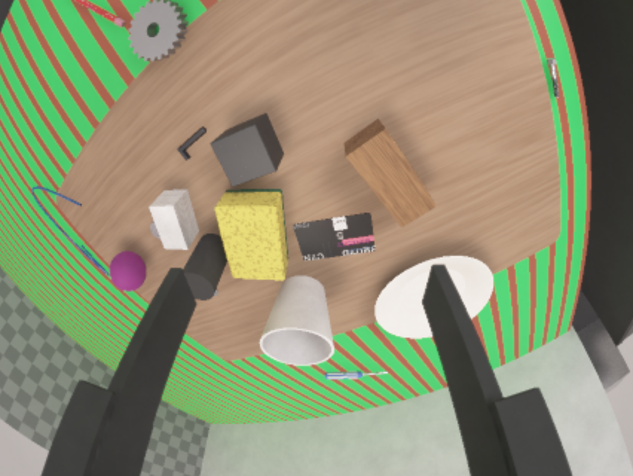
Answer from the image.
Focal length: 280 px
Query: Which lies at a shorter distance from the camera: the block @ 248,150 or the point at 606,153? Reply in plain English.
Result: That's the block @ 248,150.
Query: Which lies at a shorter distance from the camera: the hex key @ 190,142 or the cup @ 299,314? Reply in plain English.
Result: That's the hex key.
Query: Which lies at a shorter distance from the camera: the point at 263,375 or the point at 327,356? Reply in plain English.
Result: That's the point at 327,356.
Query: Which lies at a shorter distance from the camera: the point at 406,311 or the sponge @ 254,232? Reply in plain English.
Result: That's the sponge @ 254,232.
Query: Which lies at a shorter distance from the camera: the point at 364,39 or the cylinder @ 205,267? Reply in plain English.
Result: That's the point at 364,39.
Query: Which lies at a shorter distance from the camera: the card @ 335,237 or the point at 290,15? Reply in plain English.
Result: That's the point at 290,15.
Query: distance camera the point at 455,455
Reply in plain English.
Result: It's roughly 44.5 cm from the lens.
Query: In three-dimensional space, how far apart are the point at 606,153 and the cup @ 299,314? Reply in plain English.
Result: approx 52.9 cm
